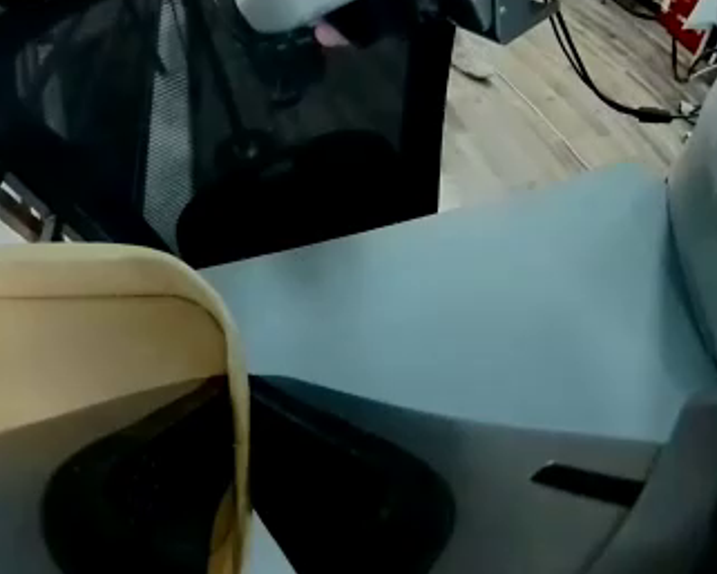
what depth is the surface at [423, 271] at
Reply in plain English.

Around 33.0 cm.

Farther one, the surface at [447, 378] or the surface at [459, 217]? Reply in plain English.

The surface at [459, 217], I'd say.

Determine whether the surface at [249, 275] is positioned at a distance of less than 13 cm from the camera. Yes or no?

No

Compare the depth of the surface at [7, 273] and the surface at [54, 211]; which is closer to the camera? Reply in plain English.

That's the surface at [7, 273].

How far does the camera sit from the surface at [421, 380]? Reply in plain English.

Looks like 29.0 cm.

